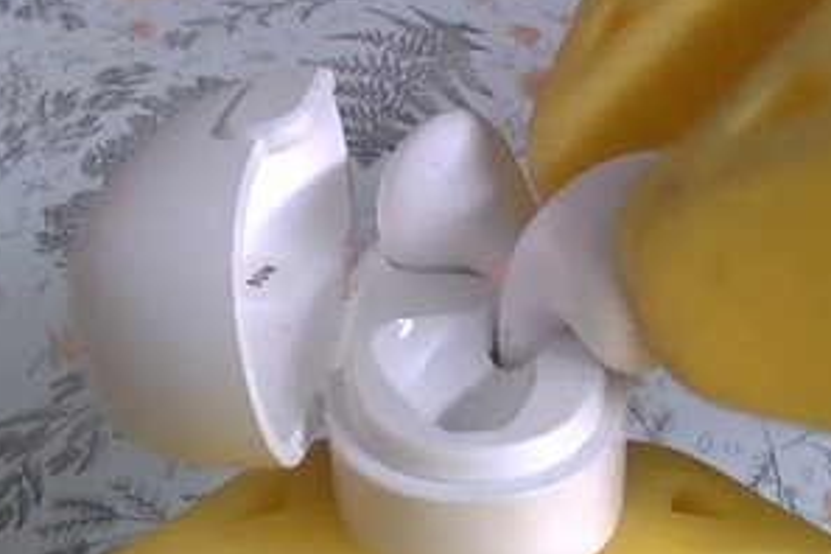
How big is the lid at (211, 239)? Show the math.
Physical size ≈ 2.6 cm
Edges: (211, 96), (211, 463)
Size in pixels = 463 − 96 = 367 px
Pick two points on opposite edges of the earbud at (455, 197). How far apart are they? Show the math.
Physical size ≈ 1.4 cm
Edges: (420, 270), (491, 127)
Size in pixels = √((491 − 420)² + (270 − 127)²) = 160 px
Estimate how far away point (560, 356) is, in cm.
7.5
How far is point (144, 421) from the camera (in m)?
0.07
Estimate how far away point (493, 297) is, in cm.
8.2
